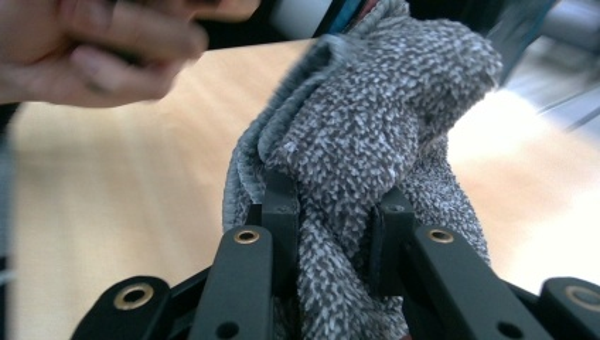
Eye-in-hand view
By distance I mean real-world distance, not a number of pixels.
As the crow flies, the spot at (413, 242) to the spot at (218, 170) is 0.251 m.
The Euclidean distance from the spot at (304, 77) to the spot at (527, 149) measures 0.447 m.
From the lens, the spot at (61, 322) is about 0.179 m away.
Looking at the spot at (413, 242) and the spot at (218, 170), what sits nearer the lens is the spot at (413, 242).
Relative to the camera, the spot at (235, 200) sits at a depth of 0.112 m.
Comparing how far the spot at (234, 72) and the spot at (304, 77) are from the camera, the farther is the spot at (234, 72).
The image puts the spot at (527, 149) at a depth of 0.425 m.
